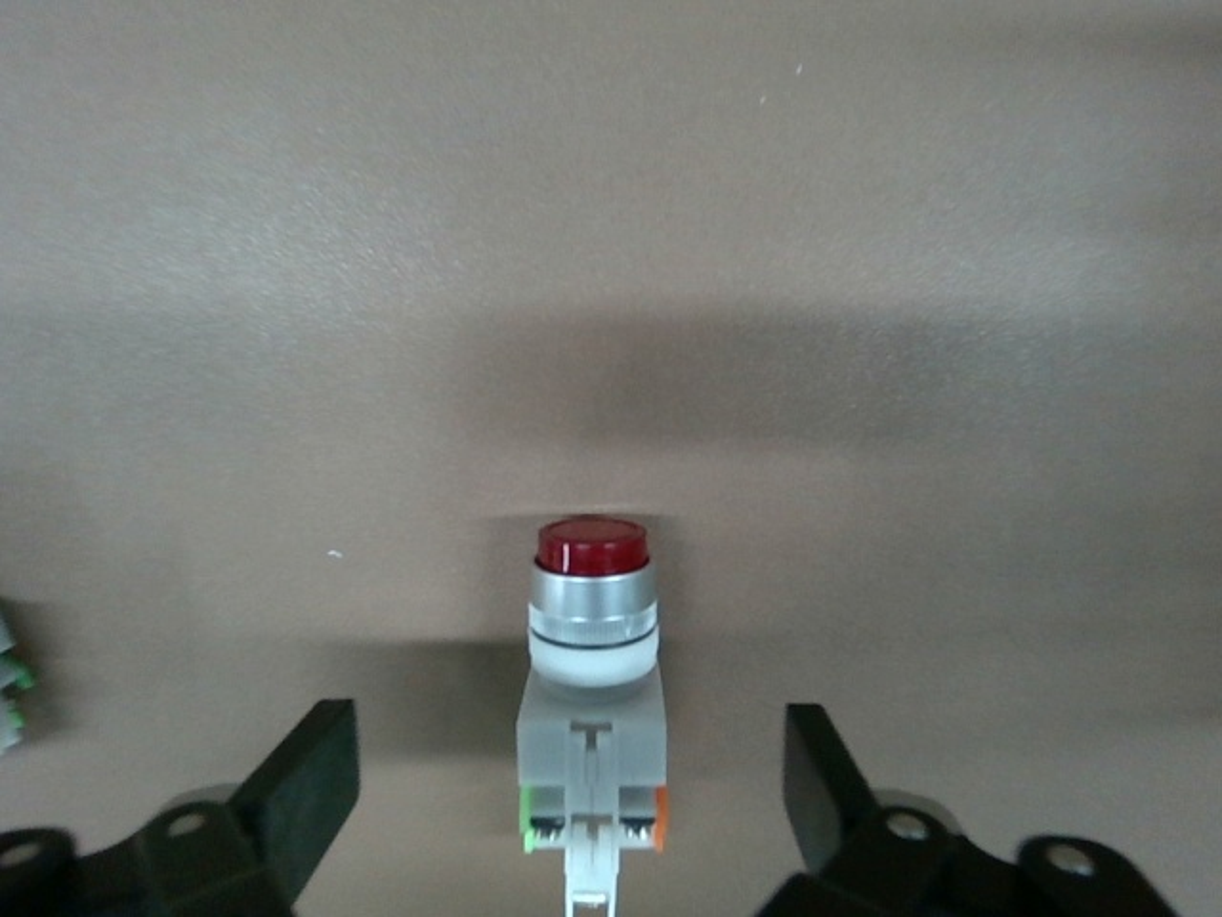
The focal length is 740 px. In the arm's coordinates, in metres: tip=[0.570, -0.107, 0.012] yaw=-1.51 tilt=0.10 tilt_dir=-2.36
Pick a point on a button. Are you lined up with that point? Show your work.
Button: pixel (592, 669)
Going straight down, the gripper lands at: (570, 746)
Offset right in the picture ≈ 0.005 m
Offset up in the picture ≈ 0.023 m
Picture right, in the arm's axes = (cos(yaw), sin(yaw)) = (cos(-1.51), sin(-1.51)) = (0.061, -0.998)
Picture up, in the arm's axes = (-sin(yaw), cos(yaw)) = (0.998, 0.061)
Move = offset right * picture right + offset up * picture up = 0.005 * (0.061, -0.998) + 0.023 * (0.998, 0.061) = (0.023, -0.004) m
New position = tip + move = (0.570, -0.107) + (0.023, -0.004) = (0.593, -0.111) m
Distance to move = sqrt(0.023^2 + (-0.004)^2) = 0.023 m
Lined up (within 0.02 m)? 0.023 >= 0.02, so no
